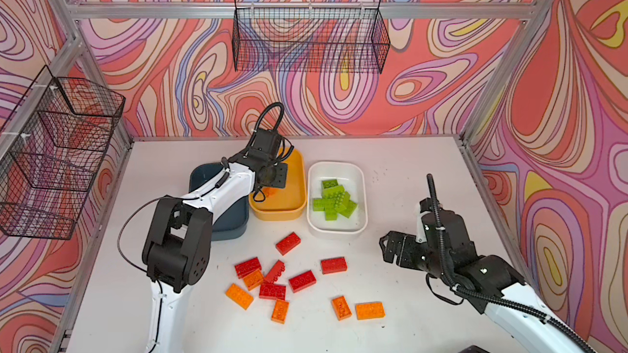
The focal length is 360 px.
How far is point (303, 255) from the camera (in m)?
0.969
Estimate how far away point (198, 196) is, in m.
0.607
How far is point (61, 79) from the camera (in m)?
0.837
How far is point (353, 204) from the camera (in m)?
1.046
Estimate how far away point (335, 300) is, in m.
0.862
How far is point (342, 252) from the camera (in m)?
0.966
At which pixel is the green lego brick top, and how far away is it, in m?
(337, 192), 1.063 m
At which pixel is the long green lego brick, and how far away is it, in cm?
(318, 204), 104.7 cm
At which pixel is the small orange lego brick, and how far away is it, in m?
(251, 280), 0.899 m
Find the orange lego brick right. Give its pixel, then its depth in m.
(364, 311), 0.847 m
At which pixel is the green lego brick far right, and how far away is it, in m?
(349, 207), 1.018 m
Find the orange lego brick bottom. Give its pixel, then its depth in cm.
(280, 310), 85.9 cm
